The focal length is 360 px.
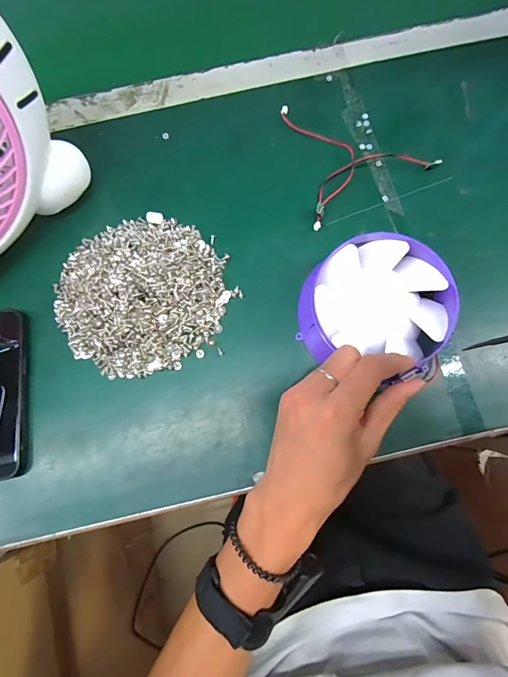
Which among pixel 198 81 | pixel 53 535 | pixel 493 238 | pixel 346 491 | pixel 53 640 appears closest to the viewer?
pixel 346 491

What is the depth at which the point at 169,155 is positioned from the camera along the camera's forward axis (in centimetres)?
37.4

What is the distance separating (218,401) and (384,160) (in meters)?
0.287

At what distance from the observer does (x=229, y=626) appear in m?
0.263

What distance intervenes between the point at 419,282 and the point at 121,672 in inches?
26.15

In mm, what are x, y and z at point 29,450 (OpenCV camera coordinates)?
(-197, 98, 318)

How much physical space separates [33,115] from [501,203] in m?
0.421

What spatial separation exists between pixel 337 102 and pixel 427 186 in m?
0.129

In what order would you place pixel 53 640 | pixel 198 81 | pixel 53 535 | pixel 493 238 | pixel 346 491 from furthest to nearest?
pixel 53 640
pixel 198 81
pixel 493 238
pixel 53 535
pixel 346 491

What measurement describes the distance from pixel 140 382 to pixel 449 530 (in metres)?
0.362

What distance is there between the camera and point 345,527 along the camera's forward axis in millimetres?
388

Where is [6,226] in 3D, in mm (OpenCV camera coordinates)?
(-214, -96, 313)

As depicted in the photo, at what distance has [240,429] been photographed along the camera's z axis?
312 millimetres

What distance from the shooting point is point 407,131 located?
0.376 metres

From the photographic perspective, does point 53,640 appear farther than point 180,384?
Yes

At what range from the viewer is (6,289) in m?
0.352

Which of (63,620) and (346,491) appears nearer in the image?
(346,491)

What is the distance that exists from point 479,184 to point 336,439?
30.2cm

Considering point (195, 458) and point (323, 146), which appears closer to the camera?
point (195, 458)

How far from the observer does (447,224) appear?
0.352m

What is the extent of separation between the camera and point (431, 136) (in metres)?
0.373

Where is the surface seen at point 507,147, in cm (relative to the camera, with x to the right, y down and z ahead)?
(25.8, -19.5, 37.0)

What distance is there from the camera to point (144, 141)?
376mm
